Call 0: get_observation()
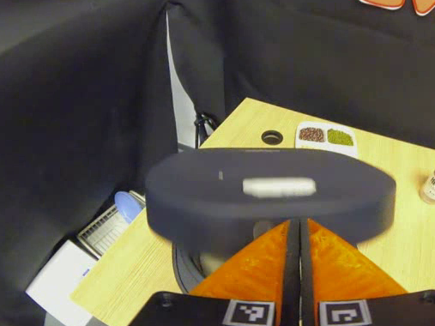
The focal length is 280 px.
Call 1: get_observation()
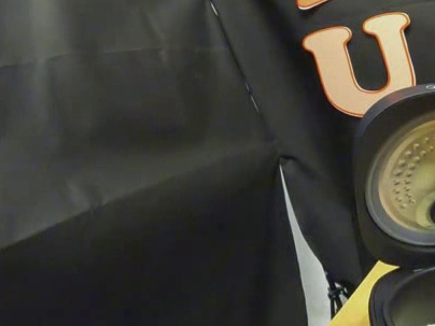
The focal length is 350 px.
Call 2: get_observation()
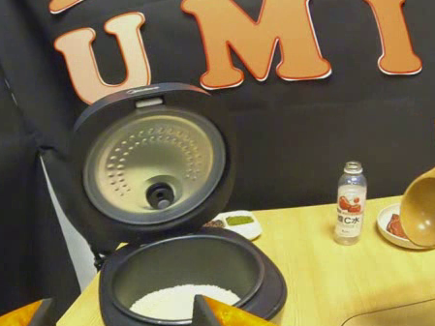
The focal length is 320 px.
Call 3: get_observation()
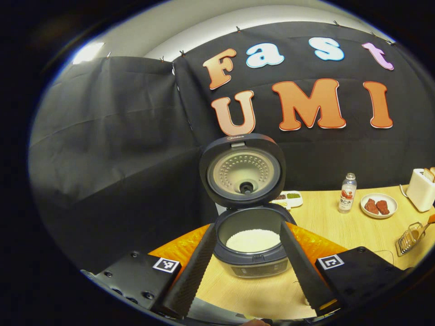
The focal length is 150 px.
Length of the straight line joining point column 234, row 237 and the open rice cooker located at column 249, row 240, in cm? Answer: 5.1 centimeters
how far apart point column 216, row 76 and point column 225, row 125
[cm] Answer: 38.9 centimeters
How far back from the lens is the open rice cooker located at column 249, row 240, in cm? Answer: 38.1 centimeters
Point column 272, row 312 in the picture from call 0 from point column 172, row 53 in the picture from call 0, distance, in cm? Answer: 102.7 centimeters
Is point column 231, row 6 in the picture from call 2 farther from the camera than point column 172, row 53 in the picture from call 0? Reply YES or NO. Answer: NO
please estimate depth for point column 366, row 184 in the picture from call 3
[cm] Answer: 46.0 centimeters
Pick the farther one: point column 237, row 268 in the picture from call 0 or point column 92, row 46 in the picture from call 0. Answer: Point column 92, row 46 in the picture from call 0
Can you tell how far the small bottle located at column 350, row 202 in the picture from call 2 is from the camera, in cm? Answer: 60.4 centimeters
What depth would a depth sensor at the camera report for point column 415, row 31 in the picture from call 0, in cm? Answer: 42.3 centimeters
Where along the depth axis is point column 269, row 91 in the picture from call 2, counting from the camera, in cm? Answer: 79.4 centimeters
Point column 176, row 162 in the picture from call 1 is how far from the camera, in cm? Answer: 82.9 centimeters
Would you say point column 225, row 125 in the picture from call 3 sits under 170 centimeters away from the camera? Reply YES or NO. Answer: YES
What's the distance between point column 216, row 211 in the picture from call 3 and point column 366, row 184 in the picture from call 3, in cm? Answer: 120.5 centimeters
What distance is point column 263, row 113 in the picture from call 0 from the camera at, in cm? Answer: 75.2 centimeters
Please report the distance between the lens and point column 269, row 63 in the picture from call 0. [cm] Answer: 71.5 centimeters
